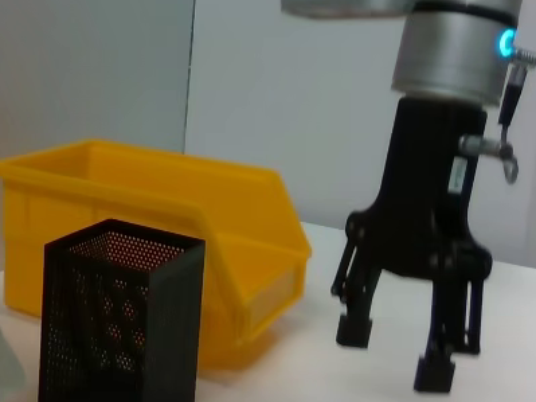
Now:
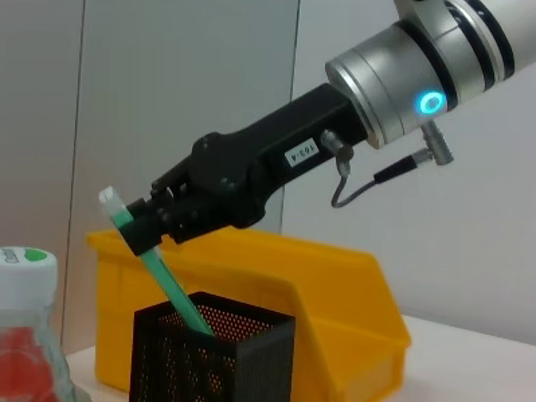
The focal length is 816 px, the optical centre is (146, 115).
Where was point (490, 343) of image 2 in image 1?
hidden
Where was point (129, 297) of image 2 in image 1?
[37, 225]
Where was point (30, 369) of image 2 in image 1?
out of view
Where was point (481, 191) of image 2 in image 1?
[375, 102]
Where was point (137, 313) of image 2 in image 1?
[48, 246]
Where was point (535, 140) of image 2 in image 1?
hidden
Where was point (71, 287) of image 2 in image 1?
out of view
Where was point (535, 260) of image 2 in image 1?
hidden
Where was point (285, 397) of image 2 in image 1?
[195, 317]
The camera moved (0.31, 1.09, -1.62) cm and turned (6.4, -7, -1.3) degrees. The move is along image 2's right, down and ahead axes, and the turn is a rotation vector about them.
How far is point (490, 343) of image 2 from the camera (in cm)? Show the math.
Match in image 1: hidden, so can't triangulate
Depth by eye ≈ 84.2 cm
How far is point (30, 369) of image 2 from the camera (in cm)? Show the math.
Match in image 1: out of view, so can't triangulate
Depth by eye ≈ 30.7 cm
